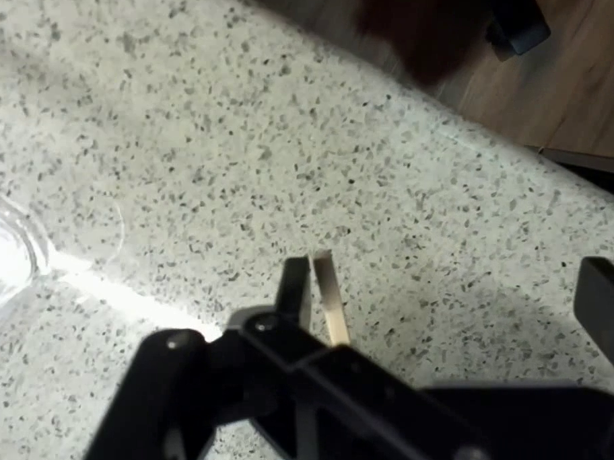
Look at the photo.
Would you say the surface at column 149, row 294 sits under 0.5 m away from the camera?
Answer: yes
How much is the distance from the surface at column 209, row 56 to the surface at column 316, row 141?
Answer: Straight line: 6.5 cm.
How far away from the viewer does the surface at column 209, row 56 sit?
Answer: About 24.6 cm.
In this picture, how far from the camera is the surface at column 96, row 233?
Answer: 26.7 cm.
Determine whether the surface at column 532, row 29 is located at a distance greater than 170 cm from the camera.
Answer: no
